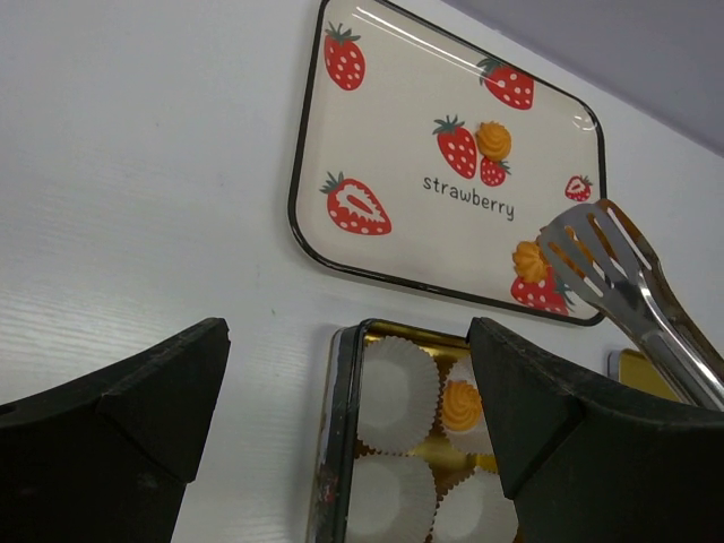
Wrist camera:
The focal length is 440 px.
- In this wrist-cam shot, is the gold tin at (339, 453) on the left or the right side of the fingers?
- left
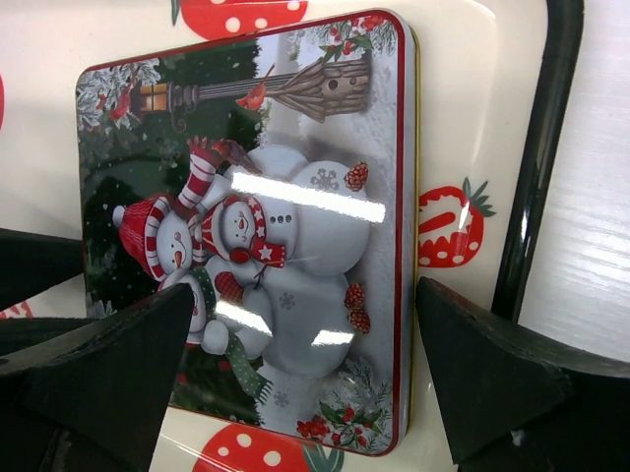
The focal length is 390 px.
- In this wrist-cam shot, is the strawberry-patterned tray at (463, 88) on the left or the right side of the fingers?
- right
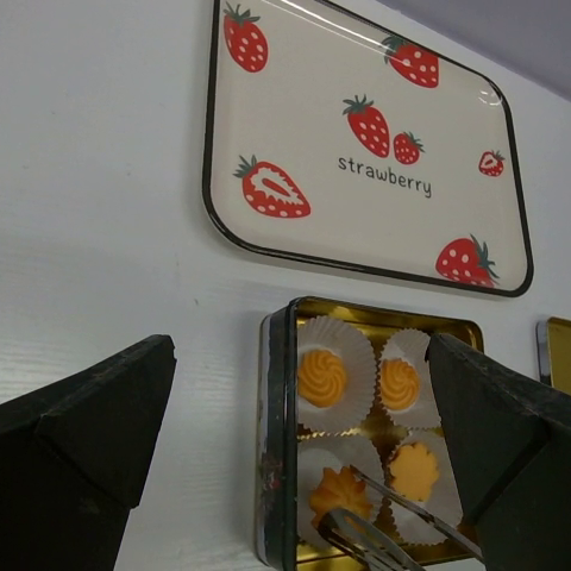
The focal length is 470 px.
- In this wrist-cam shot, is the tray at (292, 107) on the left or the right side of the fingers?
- left
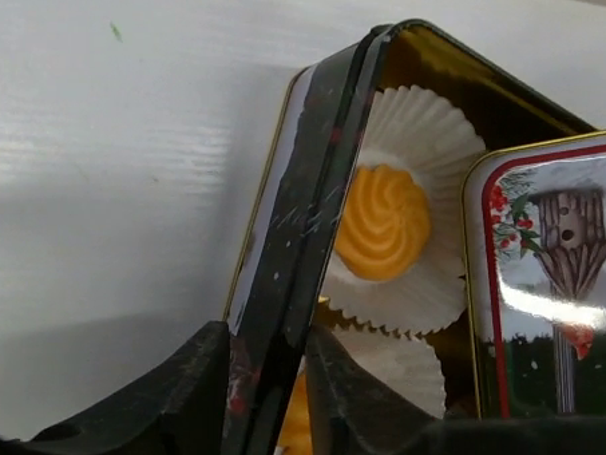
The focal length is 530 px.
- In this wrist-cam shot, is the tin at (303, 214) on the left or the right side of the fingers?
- right
